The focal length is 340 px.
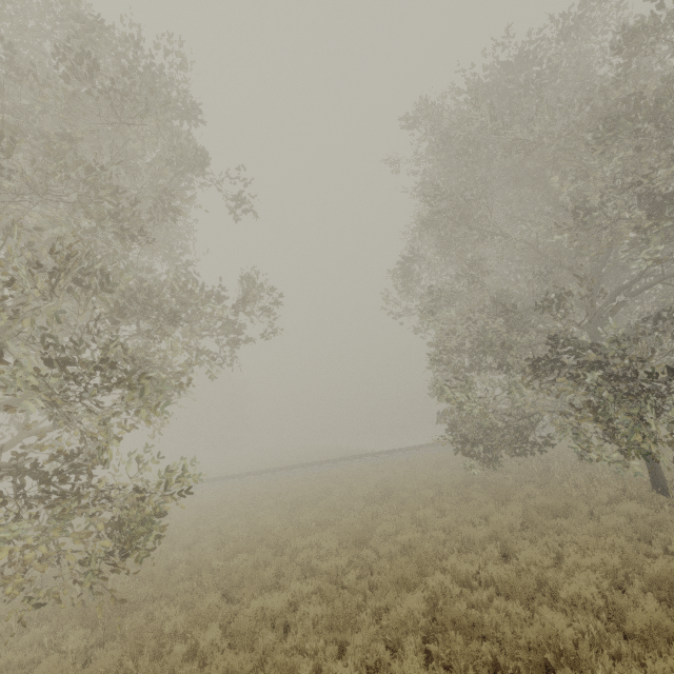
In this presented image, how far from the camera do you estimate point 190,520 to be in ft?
48.4

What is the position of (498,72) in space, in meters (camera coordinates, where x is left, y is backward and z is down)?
(-5.48, -11.43, -8.98)

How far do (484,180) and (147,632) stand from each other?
15.7m

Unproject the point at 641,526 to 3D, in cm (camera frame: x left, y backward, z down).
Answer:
(-751, -830, 465)

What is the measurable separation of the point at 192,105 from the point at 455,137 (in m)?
8.20

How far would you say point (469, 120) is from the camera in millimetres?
10727

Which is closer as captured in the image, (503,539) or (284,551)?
(503,539)

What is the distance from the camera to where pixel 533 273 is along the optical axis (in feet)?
40.1

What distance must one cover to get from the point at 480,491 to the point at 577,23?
15725mm

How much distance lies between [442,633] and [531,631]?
137 centimetres

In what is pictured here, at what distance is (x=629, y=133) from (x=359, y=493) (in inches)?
606

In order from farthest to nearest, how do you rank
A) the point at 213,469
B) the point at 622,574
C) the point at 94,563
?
the point at 213,469 > the point at 622,574 > the point at 94,563

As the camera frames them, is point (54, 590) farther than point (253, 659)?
Yes

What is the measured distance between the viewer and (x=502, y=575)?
6711 millimetres

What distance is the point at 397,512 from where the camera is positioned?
42.2 feet

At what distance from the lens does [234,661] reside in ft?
16.5

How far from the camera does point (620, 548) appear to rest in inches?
288

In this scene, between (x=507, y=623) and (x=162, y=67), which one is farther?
(x=162, y=67)

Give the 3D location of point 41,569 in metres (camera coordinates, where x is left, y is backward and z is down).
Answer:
(4.56, -5.21, 3.59)

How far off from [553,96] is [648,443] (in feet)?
40.7

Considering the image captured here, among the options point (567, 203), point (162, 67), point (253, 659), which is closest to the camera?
point (253, 659)
